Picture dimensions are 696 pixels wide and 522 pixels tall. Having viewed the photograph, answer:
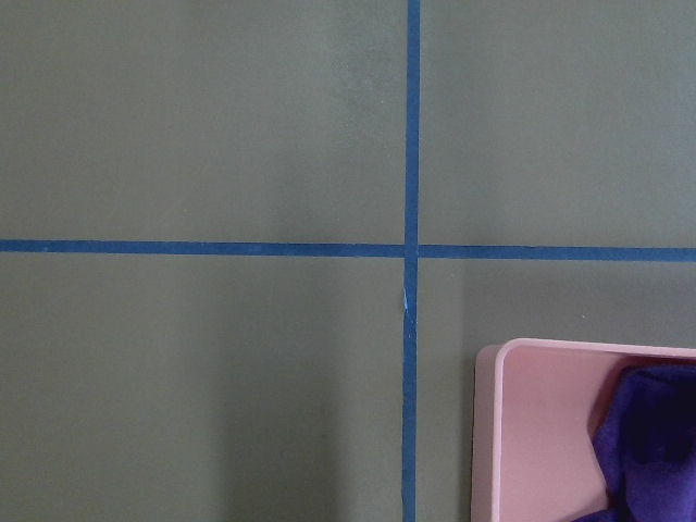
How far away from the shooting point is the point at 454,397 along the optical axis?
37.4cm

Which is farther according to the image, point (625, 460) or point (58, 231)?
point (58, 231)

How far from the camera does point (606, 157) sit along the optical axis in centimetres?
38.7

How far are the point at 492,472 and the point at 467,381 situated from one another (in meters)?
0.108

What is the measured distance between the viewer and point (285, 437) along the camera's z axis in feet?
1.239

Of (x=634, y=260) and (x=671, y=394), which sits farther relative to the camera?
(x=634, y=260)

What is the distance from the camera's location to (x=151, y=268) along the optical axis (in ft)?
1.304

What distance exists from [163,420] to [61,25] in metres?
0.340

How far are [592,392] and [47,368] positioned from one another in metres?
0.414

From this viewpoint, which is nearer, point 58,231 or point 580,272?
point 580,272

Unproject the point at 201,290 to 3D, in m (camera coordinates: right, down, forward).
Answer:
(-0.115, 0.025, 0.393)

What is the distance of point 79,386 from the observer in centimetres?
39.0

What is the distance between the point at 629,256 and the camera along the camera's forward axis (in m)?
0.378

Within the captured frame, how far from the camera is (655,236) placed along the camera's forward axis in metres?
0.378

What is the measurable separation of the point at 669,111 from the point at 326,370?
0.331m

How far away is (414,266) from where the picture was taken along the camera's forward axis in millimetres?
386

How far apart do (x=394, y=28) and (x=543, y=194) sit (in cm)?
17.8

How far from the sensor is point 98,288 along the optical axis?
398 millimetres

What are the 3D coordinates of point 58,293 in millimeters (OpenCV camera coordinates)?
(-232, 27, 400)

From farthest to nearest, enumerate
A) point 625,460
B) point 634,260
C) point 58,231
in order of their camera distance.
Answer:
point 58,231, point 634,260, point 625,460

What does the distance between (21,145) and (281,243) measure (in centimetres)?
23.4

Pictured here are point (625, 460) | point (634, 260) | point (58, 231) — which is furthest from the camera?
point (58, 231)

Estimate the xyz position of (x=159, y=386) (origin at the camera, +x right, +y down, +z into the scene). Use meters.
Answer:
(-0.146, 0.098, 0.387)
